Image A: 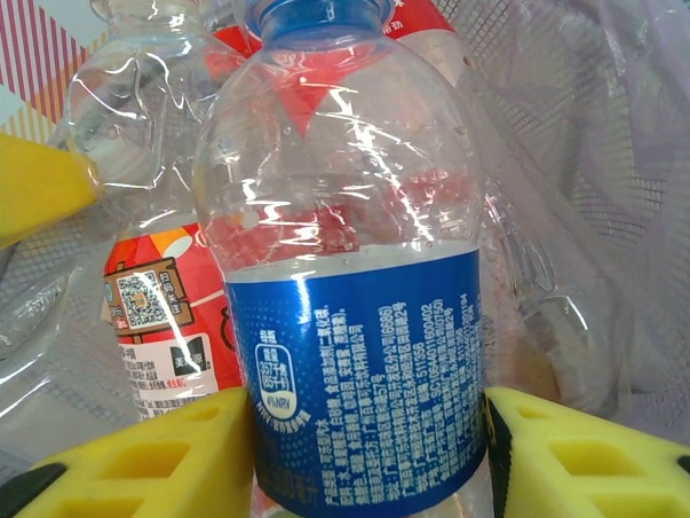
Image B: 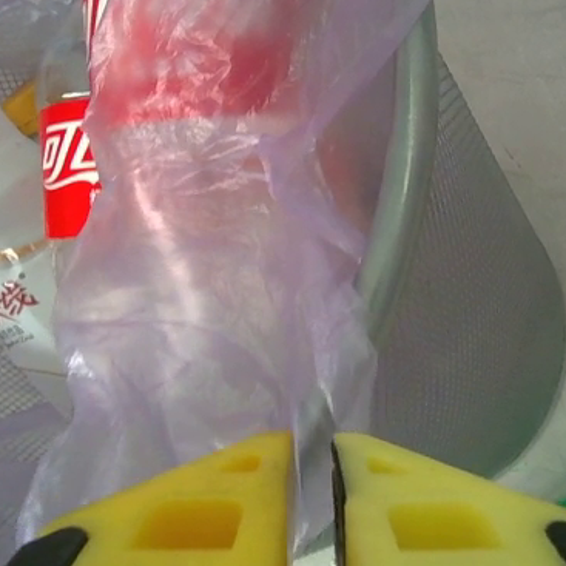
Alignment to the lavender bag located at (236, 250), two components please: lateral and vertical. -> 0.6 inches to the left, then 0.6 inches up
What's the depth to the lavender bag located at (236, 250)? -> 4.7 inches
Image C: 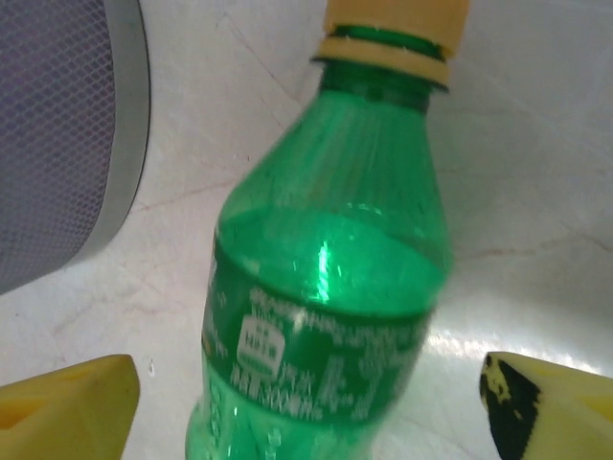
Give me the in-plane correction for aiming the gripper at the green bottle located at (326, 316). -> 0.1 inches to the right, then 0.9 inches up
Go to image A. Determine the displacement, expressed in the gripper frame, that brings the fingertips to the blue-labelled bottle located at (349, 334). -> 0.1 inches to the left, then 1.1 inches up, then 0.4 inches back
